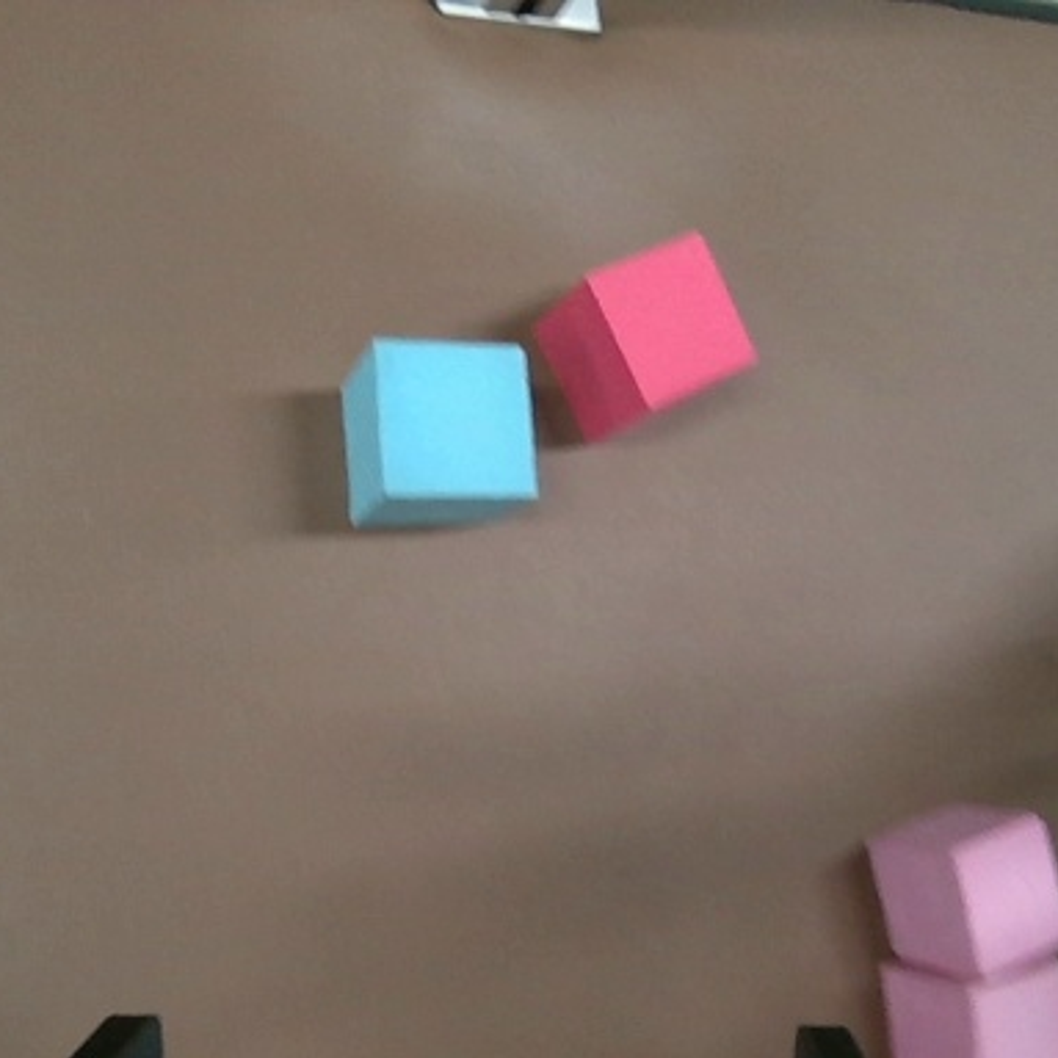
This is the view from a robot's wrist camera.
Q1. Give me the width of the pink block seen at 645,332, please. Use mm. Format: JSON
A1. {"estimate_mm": 81}

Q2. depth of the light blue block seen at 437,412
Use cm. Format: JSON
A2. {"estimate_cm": 40.5}

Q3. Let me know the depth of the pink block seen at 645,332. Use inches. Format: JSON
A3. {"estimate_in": 17.4}

